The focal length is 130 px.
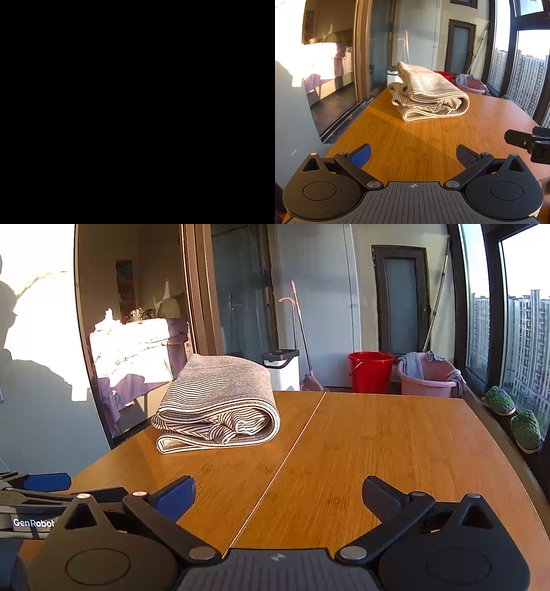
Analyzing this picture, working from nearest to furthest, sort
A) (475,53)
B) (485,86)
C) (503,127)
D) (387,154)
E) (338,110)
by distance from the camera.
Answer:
(387,154)
(503,127)
(338,110)
(485,86)
(475,53)

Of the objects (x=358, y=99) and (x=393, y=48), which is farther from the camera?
(x=393, y=48)

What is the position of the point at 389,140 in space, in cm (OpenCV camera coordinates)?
(-4.1, 5.0, 23.3)

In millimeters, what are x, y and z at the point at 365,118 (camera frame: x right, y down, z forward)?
(-107, 14, 294)

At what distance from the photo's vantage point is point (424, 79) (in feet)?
1.052

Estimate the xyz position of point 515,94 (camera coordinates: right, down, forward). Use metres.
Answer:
(1.139, -0.197, 1.147)

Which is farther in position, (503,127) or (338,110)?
(338,110)

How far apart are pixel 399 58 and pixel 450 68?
85.8 centimetres

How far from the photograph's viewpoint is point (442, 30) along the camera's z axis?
1.791 meters

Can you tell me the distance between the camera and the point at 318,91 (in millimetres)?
1325

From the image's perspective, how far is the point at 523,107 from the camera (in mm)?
973

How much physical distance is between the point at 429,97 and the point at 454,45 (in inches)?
79.03

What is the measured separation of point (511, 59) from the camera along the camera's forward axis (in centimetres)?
114.2

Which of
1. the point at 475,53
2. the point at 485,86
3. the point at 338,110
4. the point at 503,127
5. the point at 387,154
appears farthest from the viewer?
the point at 475,53

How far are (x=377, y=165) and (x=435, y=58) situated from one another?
82.16 inches

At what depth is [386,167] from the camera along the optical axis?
0.581ft

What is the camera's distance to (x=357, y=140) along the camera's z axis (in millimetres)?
225

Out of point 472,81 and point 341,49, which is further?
point 472,81

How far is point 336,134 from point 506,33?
7.477ft

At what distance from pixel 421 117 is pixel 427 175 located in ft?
0.488

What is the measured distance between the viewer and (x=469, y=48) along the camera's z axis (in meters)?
1.847

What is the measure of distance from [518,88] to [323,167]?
5.238 ft

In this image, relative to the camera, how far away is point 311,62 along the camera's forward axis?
3.450 ft
